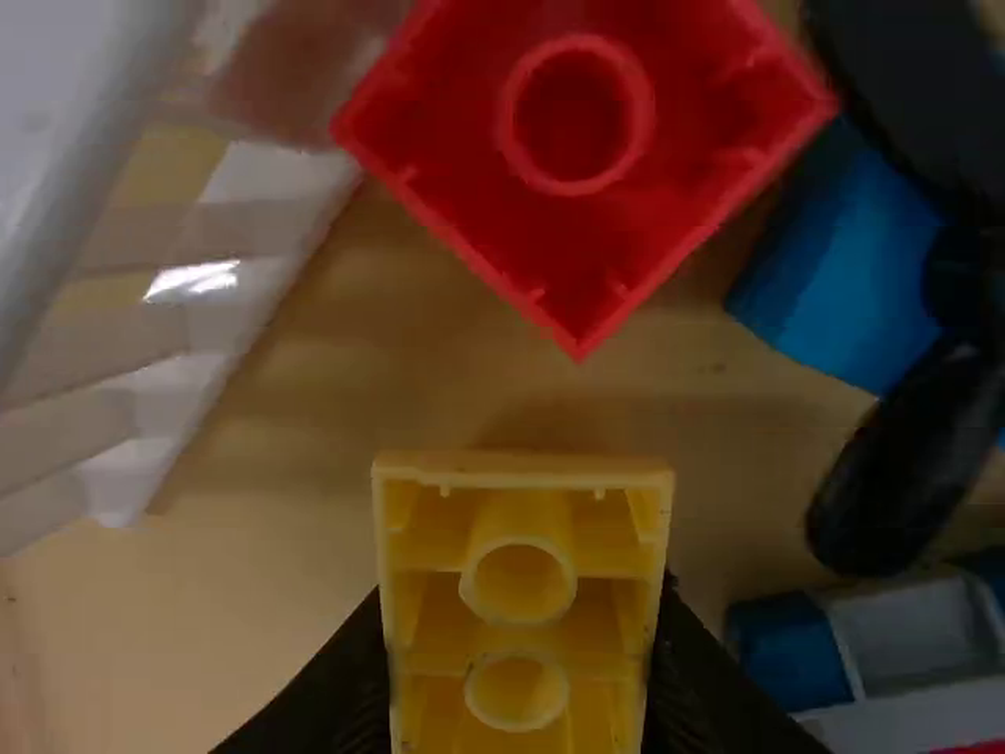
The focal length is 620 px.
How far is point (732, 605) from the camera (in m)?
0.096
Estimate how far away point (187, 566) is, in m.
0.102
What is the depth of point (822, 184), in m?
0.064
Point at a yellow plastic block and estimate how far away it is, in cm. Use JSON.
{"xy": [525, 561], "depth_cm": 7.7}
